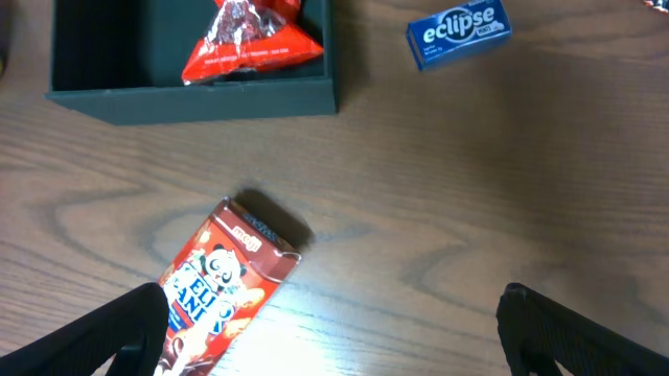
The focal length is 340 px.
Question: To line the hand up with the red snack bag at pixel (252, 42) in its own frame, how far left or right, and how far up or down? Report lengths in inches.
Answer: left: 2.4 inches, then up: 2.5 inches

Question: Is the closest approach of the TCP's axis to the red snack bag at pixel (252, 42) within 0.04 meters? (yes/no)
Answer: no

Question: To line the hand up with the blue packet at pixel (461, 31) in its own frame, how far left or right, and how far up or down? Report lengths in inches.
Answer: right: 4.1 inches, then up: 2.8 inches

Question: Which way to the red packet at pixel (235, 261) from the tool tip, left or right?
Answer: left

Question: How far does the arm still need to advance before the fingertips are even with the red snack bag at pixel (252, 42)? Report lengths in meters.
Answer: 0.202 meters

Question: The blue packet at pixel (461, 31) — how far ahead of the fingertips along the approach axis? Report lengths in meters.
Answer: 0.231 meters

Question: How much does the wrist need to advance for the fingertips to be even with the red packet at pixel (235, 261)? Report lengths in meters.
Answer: 0.129 meters

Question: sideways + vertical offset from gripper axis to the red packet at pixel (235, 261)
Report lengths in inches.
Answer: left: 2.8 inches, then down: 3.2 inches

